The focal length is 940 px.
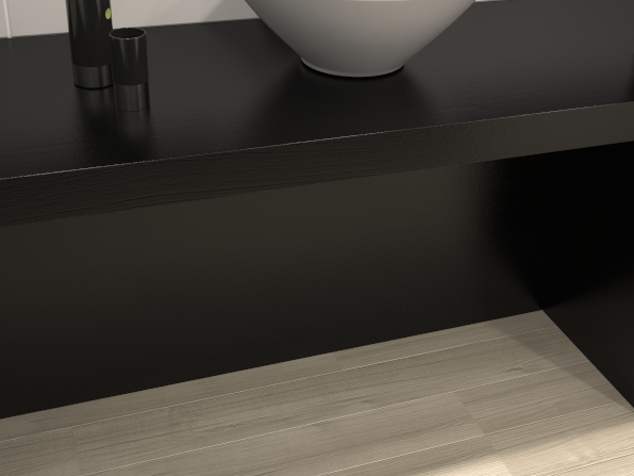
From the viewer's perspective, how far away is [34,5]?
77.3 inches

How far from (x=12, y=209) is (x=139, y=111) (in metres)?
0.31

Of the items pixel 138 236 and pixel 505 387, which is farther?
pixel 505 387

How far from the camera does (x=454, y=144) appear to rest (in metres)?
1.68

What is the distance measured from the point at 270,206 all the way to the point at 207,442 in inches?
21.8

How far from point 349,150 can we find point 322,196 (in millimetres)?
605

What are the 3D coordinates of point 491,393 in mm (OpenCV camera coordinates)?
(432, 381, 2336)

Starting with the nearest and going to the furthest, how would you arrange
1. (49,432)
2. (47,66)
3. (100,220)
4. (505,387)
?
(47,66), (100,220), (49,432), (505,387)

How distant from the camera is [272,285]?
7.53 ft

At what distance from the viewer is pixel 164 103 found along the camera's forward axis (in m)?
1.70

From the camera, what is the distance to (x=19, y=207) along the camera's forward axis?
4.82 ft

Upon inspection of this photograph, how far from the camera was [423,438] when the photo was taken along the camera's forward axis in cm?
220

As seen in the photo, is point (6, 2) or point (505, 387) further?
point (505, 387)

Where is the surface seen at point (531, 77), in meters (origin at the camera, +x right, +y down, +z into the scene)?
(0.43, -0.32, 1.86)

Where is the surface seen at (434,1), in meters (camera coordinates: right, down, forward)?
(0.20, -0.41, 1.61)

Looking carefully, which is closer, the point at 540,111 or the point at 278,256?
the point at 540,111

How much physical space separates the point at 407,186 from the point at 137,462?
88cm

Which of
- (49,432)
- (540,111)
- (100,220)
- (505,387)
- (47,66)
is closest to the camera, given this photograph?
(540,111)

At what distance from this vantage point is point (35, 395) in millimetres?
2227

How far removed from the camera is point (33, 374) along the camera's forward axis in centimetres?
220

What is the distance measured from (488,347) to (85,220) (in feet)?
3.61

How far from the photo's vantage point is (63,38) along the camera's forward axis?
1981mm

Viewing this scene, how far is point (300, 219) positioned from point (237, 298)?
0.81 feet
